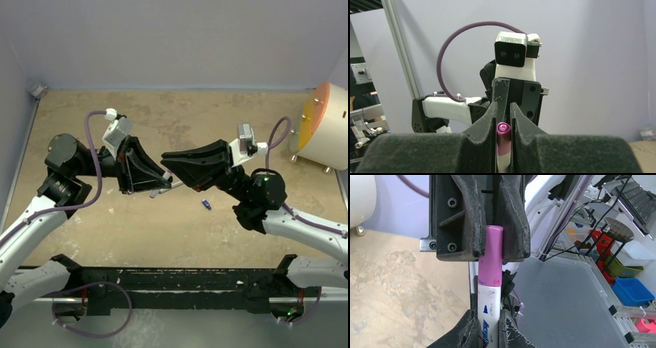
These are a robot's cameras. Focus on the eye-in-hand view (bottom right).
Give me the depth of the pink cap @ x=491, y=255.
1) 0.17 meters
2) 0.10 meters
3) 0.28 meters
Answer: 2
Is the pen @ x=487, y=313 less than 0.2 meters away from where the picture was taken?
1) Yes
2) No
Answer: 1
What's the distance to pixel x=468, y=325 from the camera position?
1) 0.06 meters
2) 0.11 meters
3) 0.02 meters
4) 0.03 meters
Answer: 2
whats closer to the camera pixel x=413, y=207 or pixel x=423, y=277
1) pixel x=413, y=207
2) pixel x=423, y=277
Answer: 2
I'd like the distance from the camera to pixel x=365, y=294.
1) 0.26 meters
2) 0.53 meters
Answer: 2
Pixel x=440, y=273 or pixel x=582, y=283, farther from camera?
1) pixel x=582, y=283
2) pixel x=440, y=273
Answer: 1
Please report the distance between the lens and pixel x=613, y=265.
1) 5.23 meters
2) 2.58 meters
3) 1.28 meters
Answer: 2
